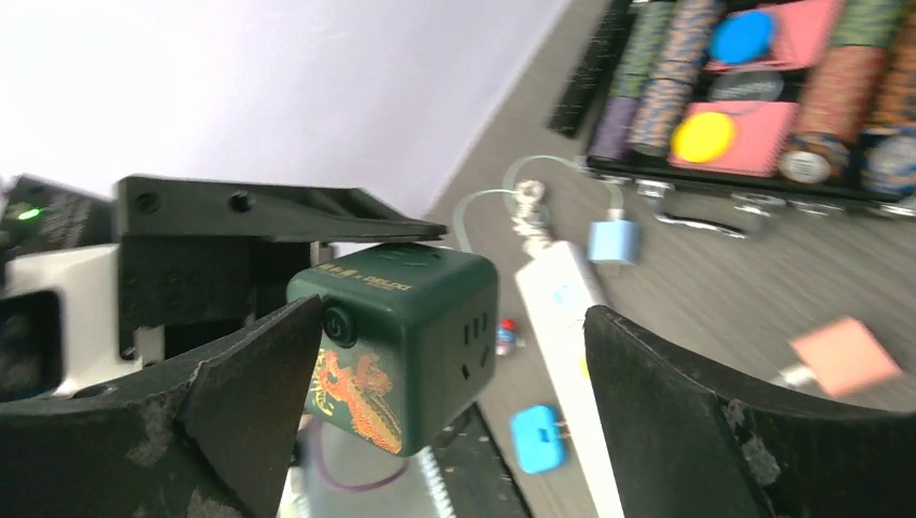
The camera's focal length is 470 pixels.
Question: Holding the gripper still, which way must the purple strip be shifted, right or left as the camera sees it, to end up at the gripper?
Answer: Left.

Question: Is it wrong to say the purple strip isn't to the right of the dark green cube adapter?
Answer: Yes.

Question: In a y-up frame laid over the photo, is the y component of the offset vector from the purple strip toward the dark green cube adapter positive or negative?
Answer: Negative.

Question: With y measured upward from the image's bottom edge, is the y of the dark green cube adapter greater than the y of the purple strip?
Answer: No.

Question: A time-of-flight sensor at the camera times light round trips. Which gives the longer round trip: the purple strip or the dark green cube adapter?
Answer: The purple strip.

